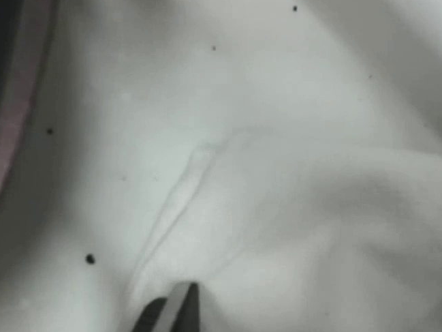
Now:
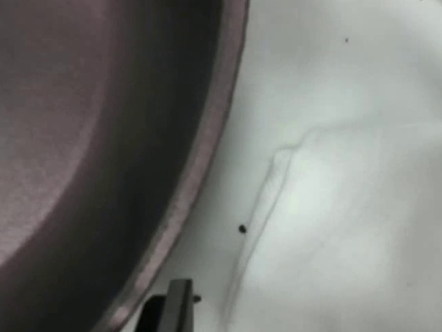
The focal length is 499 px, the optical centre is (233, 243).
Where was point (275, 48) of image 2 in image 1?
[132, 50]
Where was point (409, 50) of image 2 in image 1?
[283, 65]
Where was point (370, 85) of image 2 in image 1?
[240, 100]
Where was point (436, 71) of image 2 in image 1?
[311, 89]
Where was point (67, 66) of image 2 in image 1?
out of view
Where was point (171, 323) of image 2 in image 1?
on the gripper
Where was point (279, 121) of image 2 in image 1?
[136, 134]
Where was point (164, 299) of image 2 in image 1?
on the gripper
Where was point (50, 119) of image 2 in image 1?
out of view
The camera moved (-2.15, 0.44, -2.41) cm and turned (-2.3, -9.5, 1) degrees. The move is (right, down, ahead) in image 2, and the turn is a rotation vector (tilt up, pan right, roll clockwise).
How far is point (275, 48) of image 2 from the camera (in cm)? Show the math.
Same point in image 1: (132, 50)
Lens distortion: small
With the camera's turn undone = (132, 50) rotated by (2.3, 9.5, -1) degrees = (212, 32)
Parallax in x = 212 − 275 = -63 px
Pixels from centre = 212 − 233 = -21 px
Depth = (focal length × move right − pixels from centre × move ahead) ÷ parallax = (499 × (-2.15) − (-21) × (-2.41)) ÷ (-63) = (-1072.85 − 50.61) ÷ (-63) = -1123.46 ÷ (-63) = 17.8 cm
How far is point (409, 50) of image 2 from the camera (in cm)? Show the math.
Same point in image 1: (283, 65)
Lens distortion: small
With the camera's turn undone = (283, 65) rotated by (2.3, 9.5, -1) degrees = (367, 34)
Parallax in x = 367 − 409 = -42 px
Pixels from centre = 367 − 233 = 134 px
Depth = (focal length × move right − pixels from centre × move ahead) ÷ parallax = (499 × (-2.15) − 134 × (-2.41)) ÷ (-42) = (-1072.85 − (-322.94)) ÷ (-42) = -749.91 ÷ (-42) = 17.9 cm
